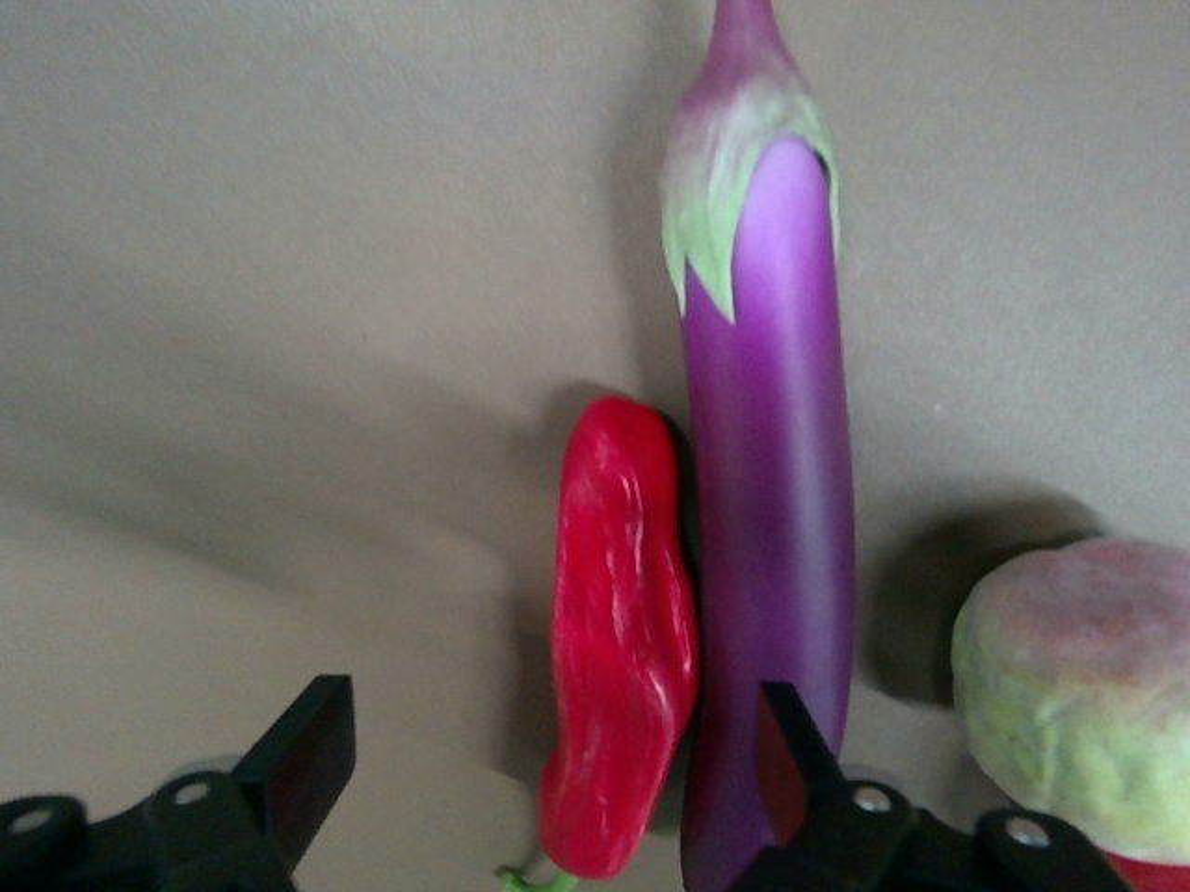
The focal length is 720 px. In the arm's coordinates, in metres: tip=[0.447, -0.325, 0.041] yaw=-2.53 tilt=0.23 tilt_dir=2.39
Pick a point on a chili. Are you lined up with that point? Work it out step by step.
Chili: pixel (618, 653)
Where the gripper would land: (556, 679)
Gap right in the image ≈ 0.016 m
Gap up in the image ≈ 0.009 m
Image right, in the arm's axes = (cos(yaw), sin(yaw)) = (cos(-2.53), sin(-2.53)) = (-0.819, -0.574)
Image up, in the arm's axes = (-sin(yaw), cos(yaw)) = (0.574, -0.819)
Move = gap right × image right + gap up × image up = 0.016 × (-0.819, -0.574) + 0.009 × (0.574, -0.819) = (-0.008, -0.017) m
Goal = tip + move = (0.447, -0.325) + (-0.008, -0.017) = (0.439, -0.342) m
Distance to move = √((-0.008)² + (-0.017)²) = 0.019 m
Lined up (within 0.02 m)? 0.019 < 0.02, so yes
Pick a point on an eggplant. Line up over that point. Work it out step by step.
Eggplant: pixel (770, 523)
Where the gripper would land: (556, 679)
Gap right in the image ≈ 0.050 m
Gap up in the image ≈ 0.044 m
Image right, in the arm's axes = (cos(yaw), sin(yaw)) = (cos(-2.53), sin(-2.53)) = (-0.819, -0.574)
Image up, in the arm's axes = (-sin(yaw), cos(yaw)) = (0.574, -0.819)
Move = gap right × image right + gap up × image up = 0.050 × (-0.819, -0.574) + 0.044 × (0.574, -0.819) = (-0.016, -0.065) m
Goal = tip + move = (0.447, -0.325) + (-0.016, -0.065) = (0.431, -0.390) m
Distance to move = √((-0.016)² + (-0.065)²) = 0.067 m
Lined up before moving (within 0.02 m)? 0.067 ≥ 0.02, so no
